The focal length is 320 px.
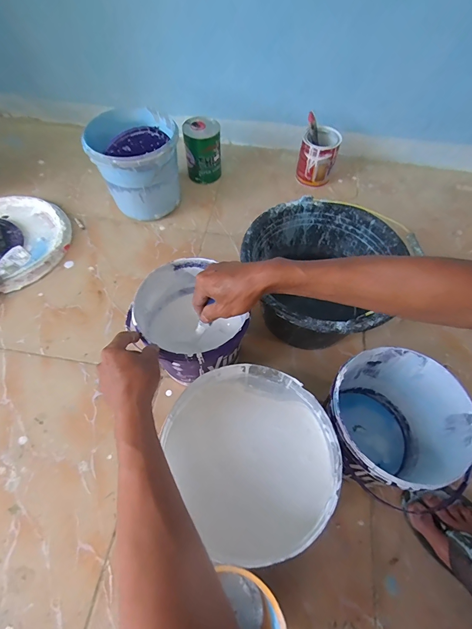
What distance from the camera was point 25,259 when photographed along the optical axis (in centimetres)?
74.4

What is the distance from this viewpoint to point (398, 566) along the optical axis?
0.49m

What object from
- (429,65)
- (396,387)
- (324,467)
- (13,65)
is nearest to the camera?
(324,467)

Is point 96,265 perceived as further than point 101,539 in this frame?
Yes

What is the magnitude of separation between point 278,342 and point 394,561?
40.4 centimetres

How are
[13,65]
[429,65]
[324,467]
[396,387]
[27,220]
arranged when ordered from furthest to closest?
[13,65]
[27,220]
[429,65]
[396,387]
[324,467]

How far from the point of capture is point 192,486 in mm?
457

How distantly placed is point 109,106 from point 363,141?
31.54 inches

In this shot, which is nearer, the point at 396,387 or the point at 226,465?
the point at 226,465

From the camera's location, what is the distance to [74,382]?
0.63 m

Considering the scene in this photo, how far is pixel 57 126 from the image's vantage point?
1030 mm

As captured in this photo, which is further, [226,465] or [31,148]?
[31,148]

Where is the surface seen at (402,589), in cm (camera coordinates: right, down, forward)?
(24.7, 40.8, 47.5)

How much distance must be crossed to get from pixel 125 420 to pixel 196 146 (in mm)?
771

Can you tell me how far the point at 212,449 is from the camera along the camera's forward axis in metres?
0.49

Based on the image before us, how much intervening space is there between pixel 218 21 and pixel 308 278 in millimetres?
846

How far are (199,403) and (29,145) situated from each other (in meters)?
1.00

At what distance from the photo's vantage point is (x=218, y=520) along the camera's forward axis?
43.7 centimetres

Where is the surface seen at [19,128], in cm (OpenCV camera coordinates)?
(-69.2, -59.4, 102.7)

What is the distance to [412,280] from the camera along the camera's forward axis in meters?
0.33

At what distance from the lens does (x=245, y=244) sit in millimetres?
585

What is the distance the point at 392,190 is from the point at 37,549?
1.11 metres

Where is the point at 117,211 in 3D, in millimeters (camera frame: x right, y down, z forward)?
(-320, -280, 870)
